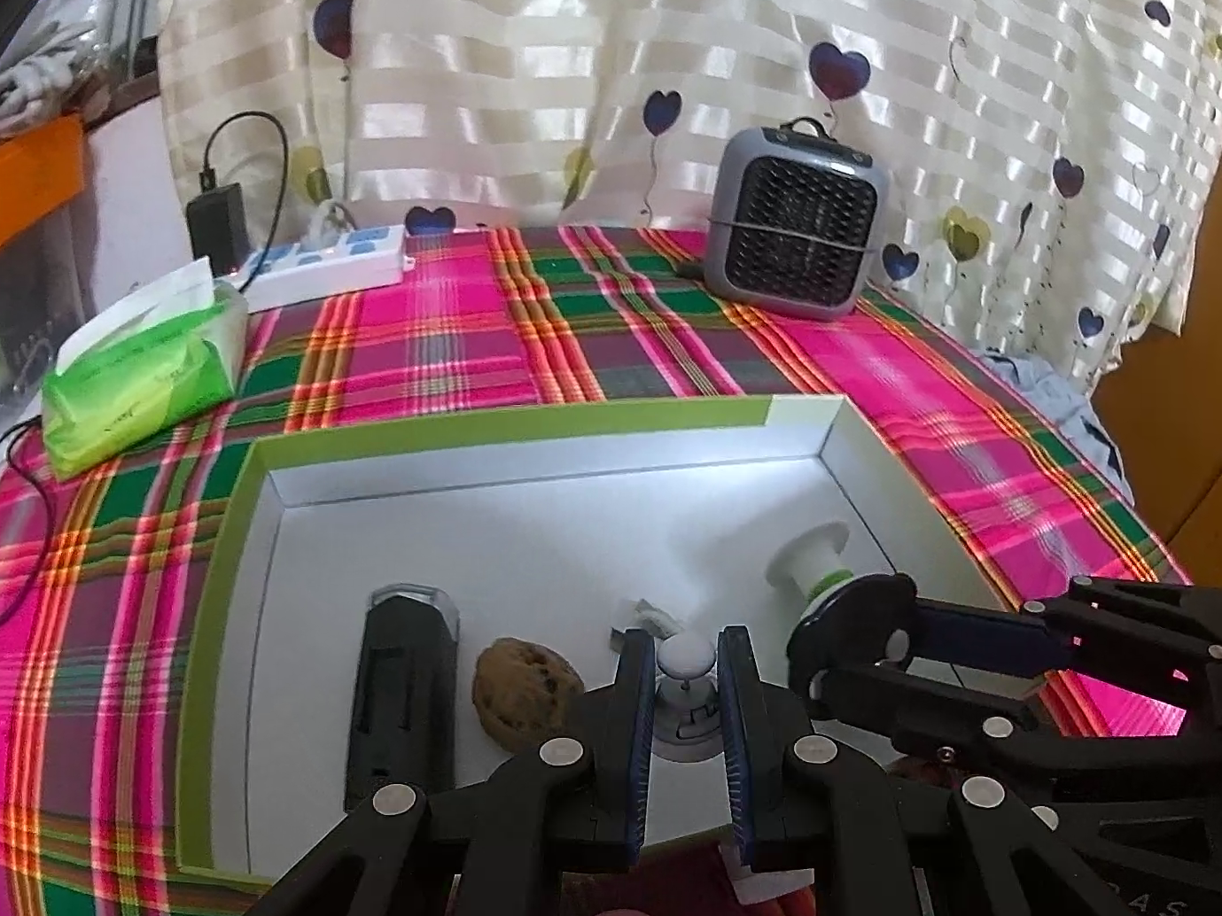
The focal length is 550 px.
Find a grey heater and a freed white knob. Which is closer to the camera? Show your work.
Grey heater: pixel (798, 201), depth ≈ 31.6 cm
Freed white knob: pixel (685, 656), depth ≈ 10.9 cm
Compare the depths: 10.9 < 31.6
Closer to the camera: freed white knob
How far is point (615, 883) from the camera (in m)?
0.11
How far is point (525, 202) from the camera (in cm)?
42.1
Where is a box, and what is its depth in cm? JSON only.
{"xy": [542, 516], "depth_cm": 19.6}
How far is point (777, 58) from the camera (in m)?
0.38
